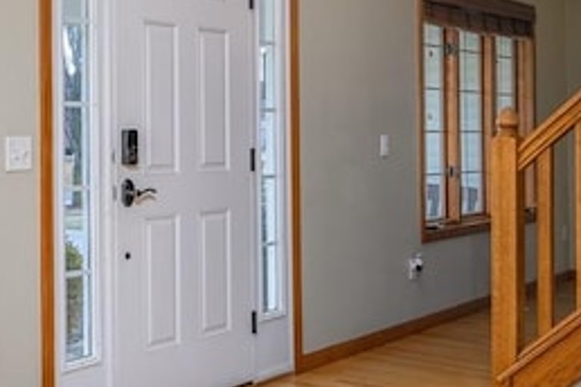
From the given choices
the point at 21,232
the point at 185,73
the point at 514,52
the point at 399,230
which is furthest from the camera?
the point at 514,52

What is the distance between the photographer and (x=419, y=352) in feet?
17.3

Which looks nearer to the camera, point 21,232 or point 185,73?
point 21,232

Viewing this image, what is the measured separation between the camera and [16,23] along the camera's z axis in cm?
318

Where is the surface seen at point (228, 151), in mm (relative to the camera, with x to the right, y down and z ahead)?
(-277, -185, 4227)

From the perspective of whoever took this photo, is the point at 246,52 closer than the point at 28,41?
No

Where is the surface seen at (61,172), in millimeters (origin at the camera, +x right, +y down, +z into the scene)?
(-828, -76, 3383)

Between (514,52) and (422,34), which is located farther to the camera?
(514,52)

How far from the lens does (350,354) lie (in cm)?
513

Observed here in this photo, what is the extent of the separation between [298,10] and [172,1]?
97 cm

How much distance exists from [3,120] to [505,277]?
1.91 meters

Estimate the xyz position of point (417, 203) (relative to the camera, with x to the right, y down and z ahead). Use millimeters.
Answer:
(727, 54, 5799)

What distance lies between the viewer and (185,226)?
3.97m

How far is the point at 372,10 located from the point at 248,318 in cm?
193

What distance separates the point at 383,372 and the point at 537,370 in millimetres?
1354

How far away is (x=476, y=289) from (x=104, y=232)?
3.49 meters

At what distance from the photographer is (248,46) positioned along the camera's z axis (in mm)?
4332

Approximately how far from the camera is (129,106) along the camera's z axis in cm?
365

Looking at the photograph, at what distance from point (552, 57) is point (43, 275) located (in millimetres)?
5424

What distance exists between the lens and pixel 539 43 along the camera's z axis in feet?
24.5

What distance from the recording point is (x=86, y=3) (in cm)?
348

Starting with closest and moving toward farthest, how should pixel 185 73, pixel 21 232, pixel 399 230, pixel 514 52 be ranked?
pixel 21 232, pixel 185 73, pixel 399 230, pixel 514 52

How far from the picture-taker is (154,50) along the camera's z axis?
12.4 feet
